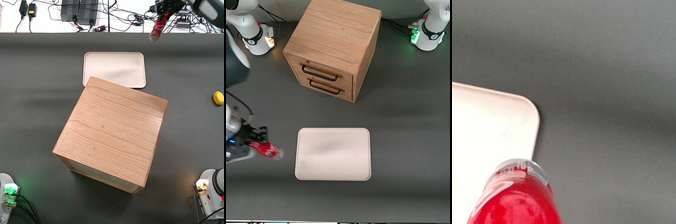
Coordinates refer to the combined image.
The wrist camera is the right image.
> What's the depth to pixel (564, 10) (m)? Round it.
0.51
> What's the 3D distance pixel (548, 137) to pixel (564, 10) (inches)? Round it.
7
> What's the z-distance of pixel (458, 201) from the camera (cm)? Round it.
49
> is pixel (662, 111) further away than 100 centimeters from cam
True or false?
false
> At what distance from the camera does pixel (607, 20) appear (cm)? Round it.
51
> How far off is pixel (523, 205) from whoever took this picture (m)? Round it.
0.14
